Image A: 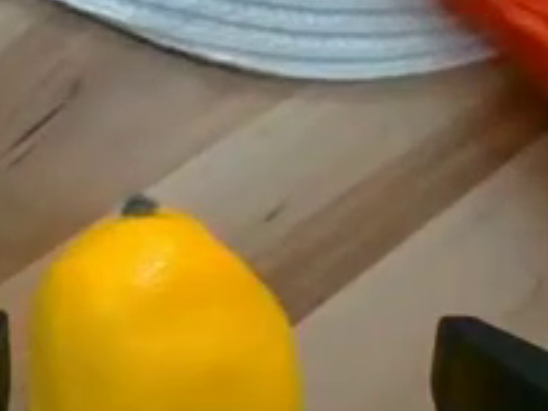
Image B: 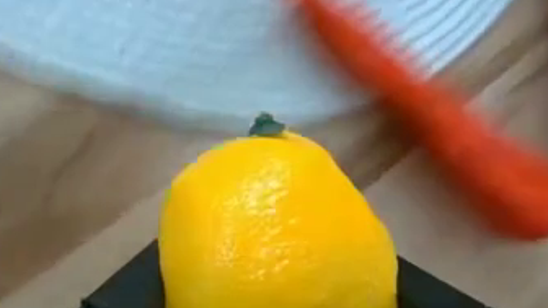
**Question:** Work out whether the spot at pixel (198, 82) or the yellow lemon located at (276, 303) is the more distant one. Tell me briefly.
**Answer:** The spot at pixel (198, 82), by depth.

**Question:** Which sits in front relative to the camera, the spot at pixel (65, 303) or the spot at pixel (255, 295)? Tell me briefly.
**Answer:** Going with the spot at pixel (255, 295).

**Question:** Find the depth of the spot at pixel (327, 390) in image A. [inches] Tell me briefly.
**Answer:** About 7.9 inches from the camera.

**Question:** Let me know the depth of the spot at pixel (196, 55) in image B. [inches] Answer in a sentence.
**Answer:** It's about 6.9 inches away.

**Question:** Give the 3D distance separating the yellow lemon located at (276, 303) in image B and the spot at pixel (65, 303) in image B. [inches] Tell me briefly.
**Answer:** 3.9 inches

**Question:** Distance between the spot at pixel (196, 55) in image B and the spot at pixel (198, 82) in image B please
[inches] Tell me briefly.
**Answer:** ~0.3 inches

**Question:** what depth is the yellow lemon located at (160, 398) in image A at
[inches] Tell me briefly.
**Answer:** Looks like 5.2 inches.

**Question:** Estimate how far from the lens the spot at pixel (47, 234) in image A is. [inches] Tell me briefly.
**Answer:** 6.7 inches, roughly.

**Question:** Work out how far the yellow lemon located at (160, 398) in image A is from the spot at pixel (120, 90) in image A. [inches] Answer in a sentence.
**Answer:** My estimate is 2.8 inches.

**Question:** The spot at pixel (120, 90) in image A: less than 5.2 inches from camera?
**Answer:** No

